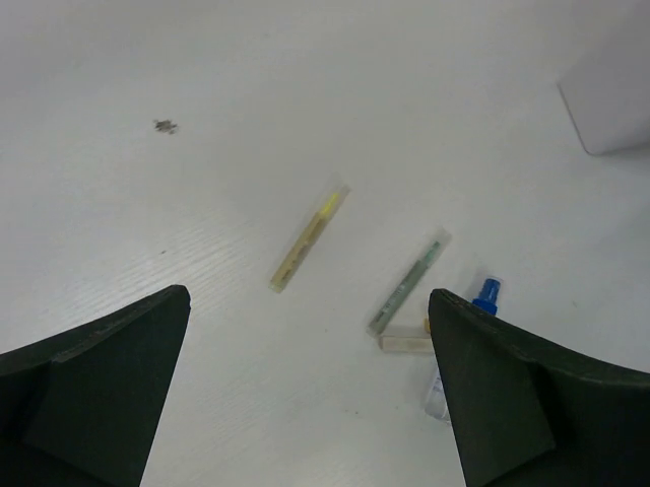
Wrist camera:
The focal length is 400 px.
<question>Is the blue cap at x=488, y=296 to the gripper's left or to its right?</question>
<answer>Right, as far as I can tell.</answer>
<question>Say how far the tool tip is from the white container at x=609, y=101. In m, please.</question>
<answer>Estimated at 0.377 metres.</answer>
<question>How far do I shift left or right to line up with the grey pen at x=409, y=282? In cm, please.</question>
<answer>8.4 centimetres to the right, approximately.</answer>
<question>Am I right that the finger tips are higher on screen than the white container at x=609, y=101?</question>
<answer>No.</answer>
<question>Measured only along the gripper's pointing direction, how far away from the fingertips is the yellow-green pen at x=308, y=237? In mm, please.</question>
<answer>Approx. 153 millimetres.</answer>
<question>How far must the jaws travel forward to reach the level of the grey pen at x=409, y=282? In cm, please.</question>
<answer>Roughly 12.2 centimetres ahead of the tips.</answer>
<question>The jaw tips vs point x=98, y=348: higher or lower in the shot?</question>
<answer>The jaw tips are higher in the shot.</answer>
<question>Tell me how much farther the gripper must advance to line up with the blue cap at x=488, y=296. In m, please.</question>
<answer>Roughly 0.104 metres ahead of the tips.</answer>
